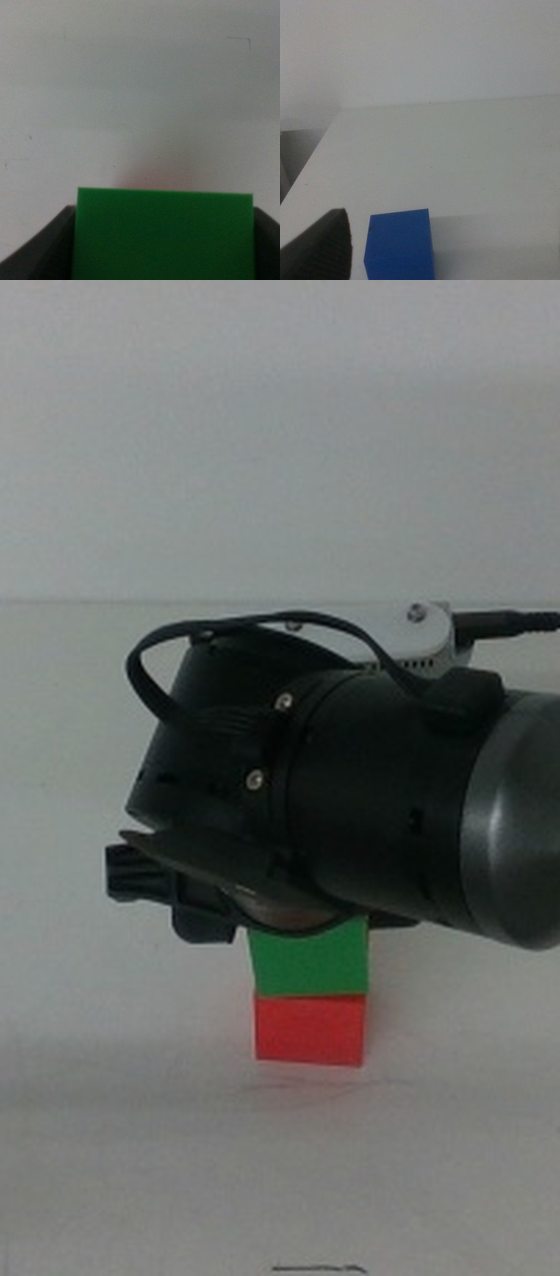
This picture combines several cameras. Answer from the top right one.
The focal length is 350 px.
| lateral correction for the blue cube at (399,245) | left |
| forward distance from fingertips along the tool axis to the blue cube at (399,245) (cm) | 13.0 |
